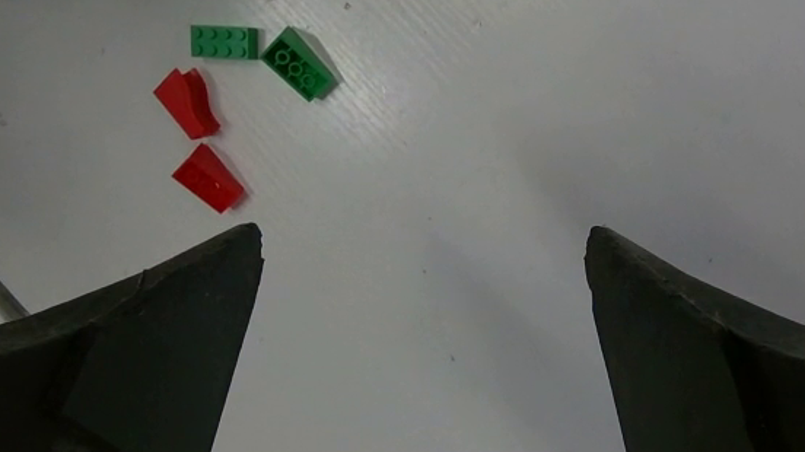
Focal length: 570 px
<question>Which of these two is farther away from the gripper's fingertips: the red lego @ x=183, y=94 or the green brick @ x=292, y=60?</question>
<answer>red lego</answer>
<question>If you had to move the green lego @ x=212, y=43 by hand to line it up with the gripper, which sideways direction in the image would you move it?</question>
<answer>right</answer>
